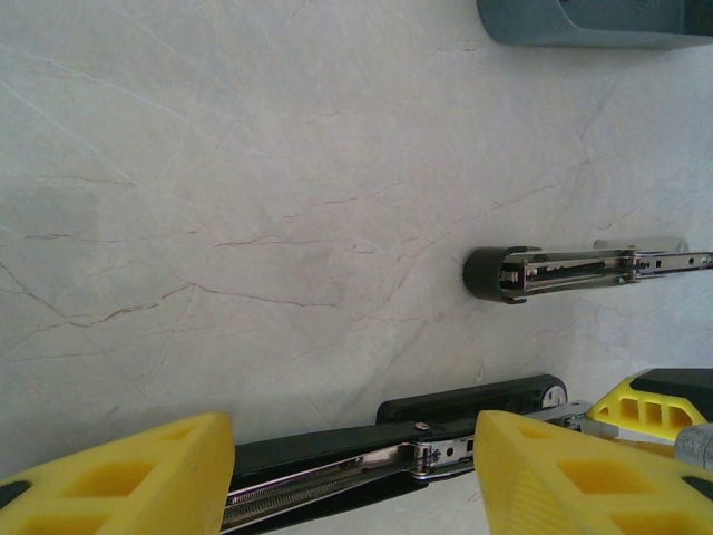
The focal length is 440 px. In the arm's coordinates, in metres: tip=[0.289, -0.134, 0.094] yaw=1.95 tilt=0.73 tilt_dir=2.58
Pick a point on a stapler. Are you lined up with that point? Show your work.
Stapler: at (335, 461)
Spot straight below the gripper: (224, 359)
Error right in the picture: about 0.031 m
Error up in the picture: about -0.037 m
Picture right, in the arm's axes = (cos(yaw), sin(yaw)) = (cos(1.95), sin(1.95)) = (-0.370, 0.929)
Picture up, in the arm's axes = (-sin(yaw), cos(yaw)) = (-0.929, -0.370)
Move = error right * picture right + error up * picture up = 0.031 * (-0.370, 0.929) + (-0.037) * (-0.929, -0.370) = (0.023, 0.042) m
Target = tip + move = (0.289, -0.134) + (0.023, 0.042) = (0.312, -0.092) m
Distance to move = sqrt(0.023^2 + 0.042^2) = 0.048 m
Lined up (within 0.02 m)? 0.048 >= 0.02, so no
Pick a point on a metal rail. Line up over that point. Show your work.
Metal rail: at (579, 266)
Spot straight below the gripper: (224, 359)
Error right in the picture: about 0.195 m
Error up in the picture: about 0.028 m
Picture right, in the arm's axes = (cos(yaw), sin(yaw)) = (cos(1.95), sin(1.95)) = (-0.370, 0.929)
Picture up, in the arm's axes = (-sin(yaw), cos(yaw)) = (-0.929, -0.370)
Move = error right * picture right + error up * picture up = 0.195 * (-0.370, 0.929) + 0.028 * (-0.929, -0.370) = (-0.098, 0.171) m
Target = tip + move = (0.289, -0.134) + (-0.098, 0.171) = (0.191, 0.037) m
Distance to move = sqrt((-0.098)^2 + 0.171^2) = 0.197 m
Lined up before the move (within 0.02 m)? 0.197 >= 0.02, so no
